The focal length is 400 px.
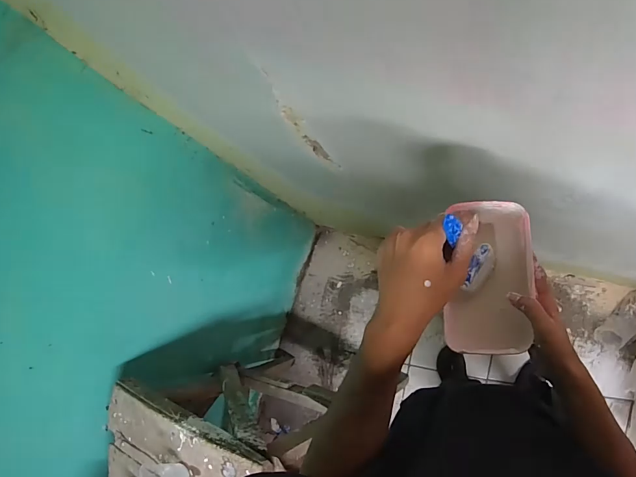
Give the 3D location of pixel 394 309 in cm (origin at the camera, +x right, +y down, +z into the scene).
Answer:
(7.2, 6.7, 37.1)

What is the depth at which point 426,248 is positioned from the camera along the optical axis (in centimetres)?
35.8

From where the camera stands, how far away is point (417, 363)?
1.437 meters

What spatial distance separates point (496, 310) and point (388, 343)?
0.179m

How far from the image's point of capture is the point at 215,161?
3.382 feet

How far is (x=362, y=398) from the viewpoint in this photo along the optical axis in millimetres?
373

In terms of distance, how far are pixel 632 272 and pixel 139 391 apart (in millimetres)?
1359

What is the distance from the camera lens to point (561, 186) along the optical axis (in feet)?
2.088

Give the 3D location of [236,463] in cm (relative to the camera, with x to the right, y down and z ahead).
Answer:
(-16.7, 39.2, 62.9)

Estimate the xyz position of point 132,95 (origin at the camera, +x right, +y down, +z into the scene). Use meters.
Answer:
(-0.406, -0.302, 0.744)

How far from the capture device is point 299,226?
1548 millimetres

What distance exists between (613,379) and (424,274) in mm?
1325

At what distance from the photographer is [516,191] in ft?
2.408

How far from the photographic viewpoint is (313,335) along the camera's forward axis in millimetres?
1668

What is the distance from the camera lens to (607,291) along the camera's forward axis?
1.209 meters
